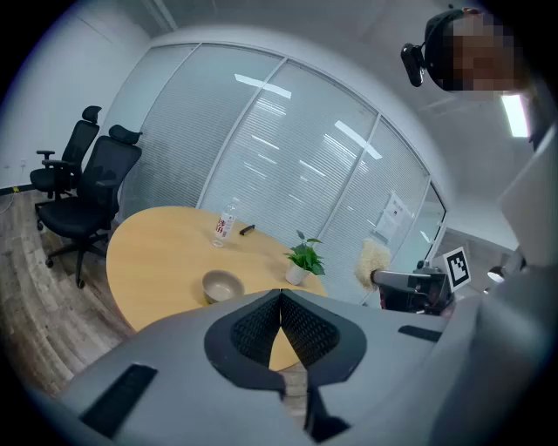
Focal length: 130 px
i need the depth for the small beige bowl at pixel <221, 285>
No need to be exact. Say it as you would aloud.
Three hundred forty-two millimetres.
What's the camera depth reading for the spot at <289, 327>? No need to be exact. Say it as you would aloud.
Ninety-two millimetres.
Which is more close to camera, the spot at <166, 260> or the spot at <358, 271>?
The spot at <358, 271>.
In this picture, how far from the camera is the spot at <297, 258>? No need to be exact. Say it as you would aloud.
Five hundred thirty-seven millimetres.
distance camera the spot at <352, 204>
No need to be exact. Say it as you would aloud.
One thousand one hundred thirty-six millimetres.
What's the camera's distance to the spot at <288, 148>? No need to be exact. Say it as you would aloud.
Nine hundred ninety-nine millimetres.
Can you tell how far the spot at <375, 218> is from the camera? No need to be exact. Say it as you would aloud.
One thousand one hundred eighty-two millimetres.
